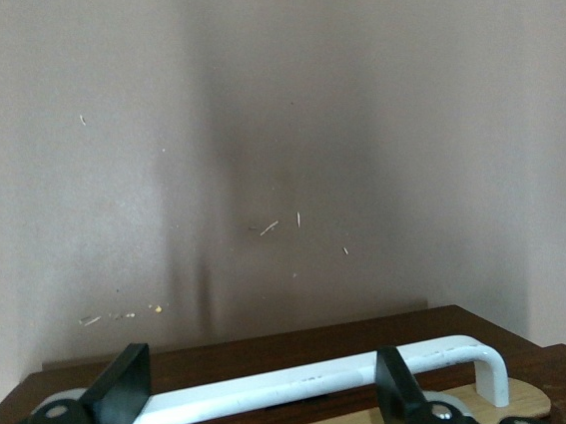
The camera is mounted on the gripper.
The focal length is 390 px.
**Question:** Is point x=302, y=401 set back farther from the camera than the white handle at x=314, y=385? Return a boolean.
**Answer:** True

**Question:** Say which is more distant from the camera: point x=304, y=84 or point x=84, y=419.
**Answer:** Point x=304, y=84

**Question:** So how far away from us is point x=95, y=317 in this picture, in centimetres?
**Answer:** 27.5 cm

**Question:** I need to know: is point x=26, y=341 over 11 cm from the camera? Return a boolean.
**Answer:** True

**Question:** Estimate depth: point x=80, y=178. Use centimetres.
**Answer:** 26.6 cm

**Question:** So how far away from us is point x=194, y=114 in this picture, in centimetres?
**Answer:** 27.9 cm

